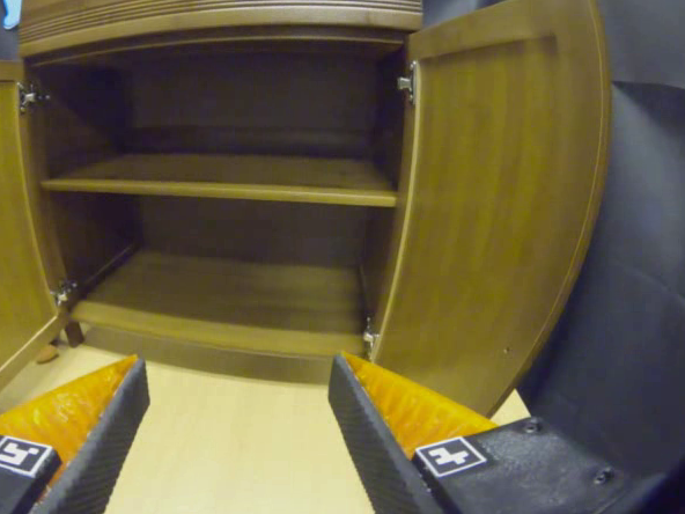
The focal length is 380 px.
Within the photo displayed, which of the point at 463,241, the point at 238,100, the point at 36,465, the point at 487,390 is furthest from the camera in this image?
the point at 238,100

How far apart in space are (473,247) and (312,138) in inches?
21.33

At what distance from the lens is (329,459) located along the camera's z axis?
484 millimetres

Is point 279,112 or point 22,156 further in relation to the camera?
point 279,112

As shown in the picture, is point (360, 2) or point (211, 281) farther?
point (211, 281)

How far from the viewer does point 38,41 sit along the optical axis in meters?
0.291

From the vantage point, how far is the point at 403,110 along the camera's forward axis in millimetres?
438

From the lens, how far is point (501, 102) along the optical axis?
231 mm

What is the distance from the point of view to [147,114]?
2.187 ft

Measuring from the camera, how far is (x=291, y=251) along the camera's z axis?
0.876 metres

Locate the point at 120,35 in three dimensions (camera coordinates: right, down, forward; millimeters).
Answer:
(-255, -313, 316)

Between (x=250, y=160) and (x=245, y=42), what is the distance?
27.4cm

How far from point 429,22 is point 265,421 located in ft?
3.701

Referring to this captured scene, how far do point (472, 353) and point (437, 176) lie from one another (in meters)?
0.197

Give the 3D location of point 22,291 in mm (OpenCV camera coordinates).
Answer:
(-471, 76, 402)

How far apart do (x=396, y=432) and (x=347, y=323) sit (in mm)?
567

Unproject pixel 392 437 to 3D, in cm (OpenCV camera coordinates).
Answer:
(1.9, 6.1, 9.9)

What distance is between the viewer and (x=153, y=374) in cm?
58.3

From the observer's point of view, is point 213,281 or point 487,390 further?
point 213,281

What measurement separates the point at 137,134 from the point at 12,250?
441 mm

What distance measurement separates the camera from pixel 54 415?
80 mm

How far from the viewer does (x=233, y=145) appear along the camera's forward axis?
0.726 metres

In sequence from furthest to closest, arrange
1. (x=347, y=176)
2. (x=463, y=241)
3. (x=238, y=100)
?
1. (x=238, y=100)
2. (x=347, y=176)
3. (x=463, y=241)
